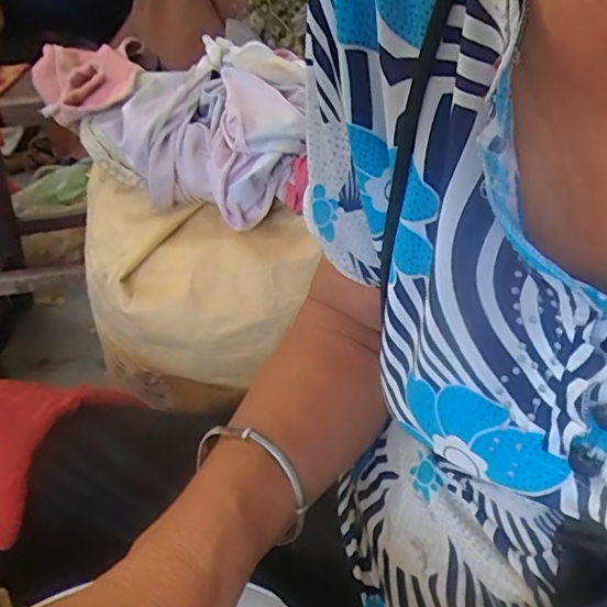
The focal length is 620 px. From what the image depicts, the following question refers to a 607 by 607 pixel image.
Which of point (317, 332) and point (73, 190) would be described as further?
point (73, 190)

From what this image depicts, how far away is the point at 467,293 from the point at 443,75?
0.077 meters

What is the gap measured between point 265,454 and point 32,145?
148.4cm

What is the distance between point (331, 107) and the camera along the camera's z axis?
0.272 metres

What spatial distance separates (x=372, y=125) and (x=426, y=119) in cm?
3.2

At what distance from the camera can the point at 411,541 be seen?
0.298 m

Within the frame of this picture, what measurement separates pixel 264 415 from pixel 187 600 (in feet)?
0.361

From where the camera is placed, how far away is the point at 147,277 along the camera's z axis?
520 mm

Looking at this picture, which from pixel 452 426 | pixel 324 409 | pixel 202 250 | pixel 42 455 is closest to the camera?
pixel 452 426

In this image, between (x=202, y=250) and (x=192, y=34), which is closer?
(x=202, y=250)

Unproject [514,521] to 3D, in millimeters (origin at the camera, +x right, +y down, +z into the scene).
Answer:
(89, 92, 261)

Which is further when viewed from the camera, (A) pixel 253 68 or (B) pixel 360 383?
(A) pixel 253 68

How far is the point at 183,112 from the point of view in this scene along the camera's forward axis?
21.21 inches

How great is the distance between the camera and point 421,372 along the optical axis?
0.259 metres

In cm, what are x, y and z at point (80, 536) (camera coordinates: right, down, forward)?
(-15.5, 16.2, 43.0)

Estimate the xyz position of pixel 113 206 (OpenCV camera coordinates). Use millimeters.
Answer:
(-175, -90, 571)

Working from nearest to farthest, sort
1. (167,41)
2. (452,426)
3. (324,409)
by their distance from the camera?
1. (452,426)
2. (324,409)
3. (167,41)

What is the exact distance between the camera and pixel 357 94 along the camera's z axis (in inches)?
9.64

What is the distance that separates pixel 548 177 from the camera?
0.655ft

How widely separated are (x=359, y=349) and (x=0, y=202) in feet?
2.762

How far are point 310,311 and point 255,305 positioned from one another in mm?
170

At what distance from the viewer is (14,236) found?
1043 mm

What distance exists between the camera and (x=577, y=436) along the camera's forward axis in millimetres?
217
